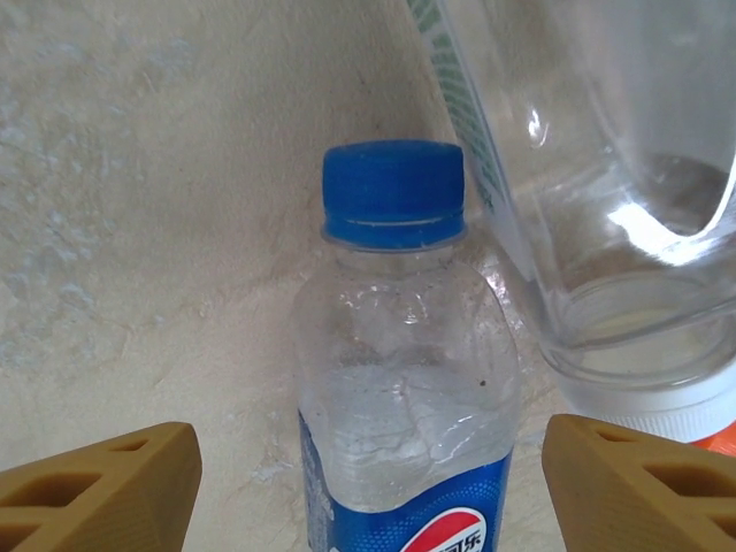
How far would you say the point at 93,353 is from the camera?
153mm

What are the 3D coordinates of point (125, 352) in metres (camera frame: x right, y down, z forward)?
(-0.081, 0.027, 0.152)

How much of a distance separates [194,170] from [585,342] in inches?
4.65

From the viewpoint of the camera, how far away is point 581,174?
4.67 inches

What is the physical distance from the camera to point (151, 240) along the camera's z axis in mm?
134

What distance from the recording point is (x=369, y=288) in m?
0.093

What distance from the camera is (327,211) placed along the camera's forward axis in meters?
0.095

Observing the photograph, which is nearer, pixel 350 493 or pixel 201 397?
pixel 350 493

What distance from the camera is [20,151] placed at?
12.5 cm

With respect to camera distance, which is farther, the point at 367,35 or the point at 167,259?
the point at 167,259

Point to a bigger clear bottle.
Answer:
[598,197]

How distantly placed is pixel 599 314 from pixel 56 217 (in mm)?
160

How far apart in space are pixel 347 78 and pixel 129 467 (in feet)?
0.316

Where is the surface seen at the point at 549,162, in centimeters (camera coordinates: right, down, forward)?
(4.9, -2.9, 11.8)

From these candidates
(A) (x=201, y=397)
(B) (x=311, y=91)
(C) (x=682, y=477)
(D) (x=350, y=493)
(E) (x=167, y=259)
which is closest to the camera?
(C) (x=682, y=477)

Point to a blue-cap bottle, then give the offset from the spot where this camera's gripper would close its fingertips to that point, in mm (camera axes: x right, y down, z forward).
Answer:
[397, 381], offset (6, -12, -1)

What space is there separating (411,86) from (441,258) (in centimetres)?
4.8

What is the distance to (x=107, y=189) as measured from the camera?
128 mm

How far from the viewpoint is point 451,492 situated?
0.331 ft
